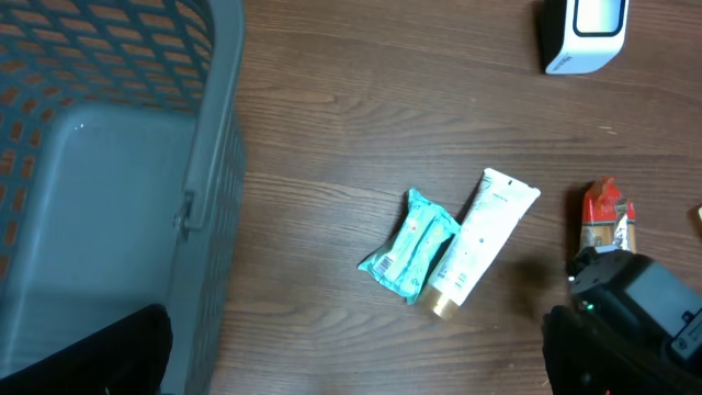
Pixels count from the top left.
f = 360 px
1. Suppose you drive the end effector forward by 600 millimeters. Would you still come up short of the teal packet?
no
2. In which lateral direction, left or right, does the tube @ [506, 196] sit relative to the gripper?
right
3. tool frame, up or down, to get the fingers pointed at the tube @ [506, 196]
down
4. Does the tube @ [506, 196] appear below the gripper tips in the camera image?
no
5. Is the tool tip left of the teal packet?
yes
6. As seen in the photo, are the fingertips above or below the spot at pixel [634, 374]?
above
